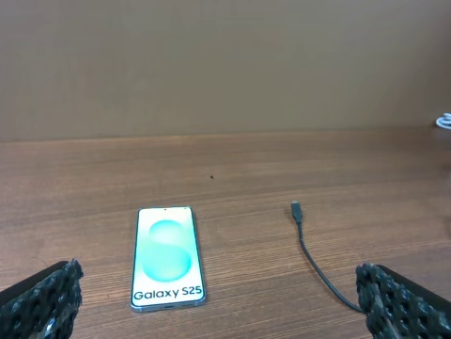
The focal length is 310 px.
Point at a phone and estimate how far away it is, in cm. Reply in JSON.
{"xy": [166, 287], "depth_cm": 29.2}
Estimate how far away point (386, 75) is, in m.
0.692
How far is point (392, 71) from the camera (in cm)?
69.1
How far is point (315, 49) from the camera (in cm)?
61.7
